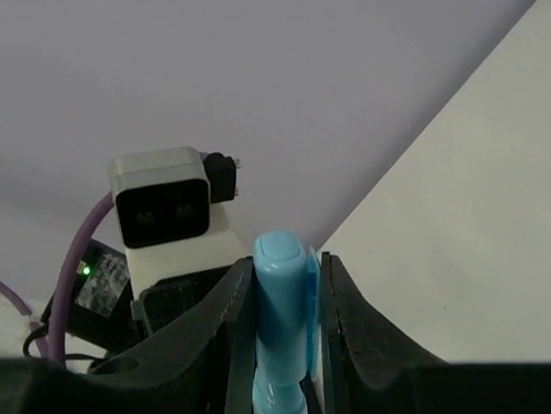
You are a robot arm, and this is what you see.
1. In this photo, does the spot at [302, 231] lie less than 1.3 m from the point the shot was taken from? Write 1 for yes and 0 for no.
1
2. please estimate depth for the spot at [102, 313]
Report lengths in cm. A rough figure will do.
about 29 cm
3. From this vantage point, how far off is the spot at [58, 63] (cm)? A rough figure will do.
about 60 cm
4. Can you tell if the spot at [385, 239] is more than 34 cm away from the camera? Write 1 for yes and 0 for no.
1
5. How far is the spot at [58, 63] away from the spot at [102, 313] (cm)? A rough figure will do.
about 41 cm
